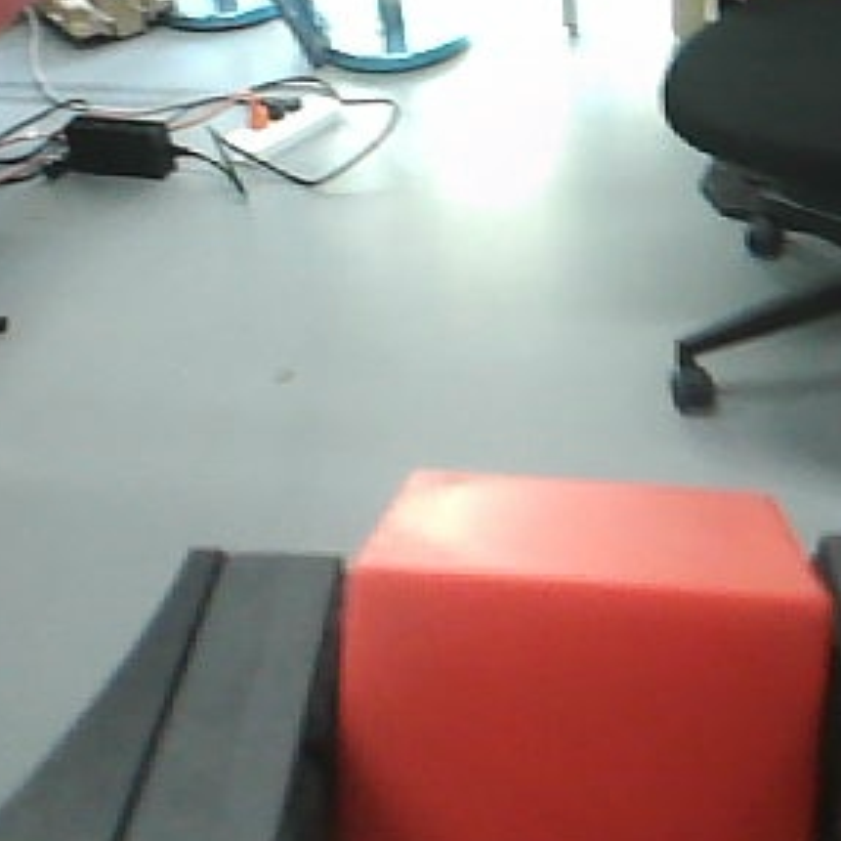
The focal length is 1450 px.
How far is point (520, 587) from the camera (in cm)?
9.1
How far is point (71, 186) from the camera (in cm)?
236.9
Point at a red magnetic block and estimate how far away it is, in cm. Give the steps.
Pixel: (584, 666)
Endpoints: (342, 732), (817, 747)
Apparent size = sqrt((817 - 342)**2 + (747 - 732)**2) = 475 px
Physical size ~ 3.1 cm
Depth = focal length * physical size / apparent size = 1450 * 3.1 / 475 = 9.5 cm
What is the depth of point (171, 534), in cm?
161.5
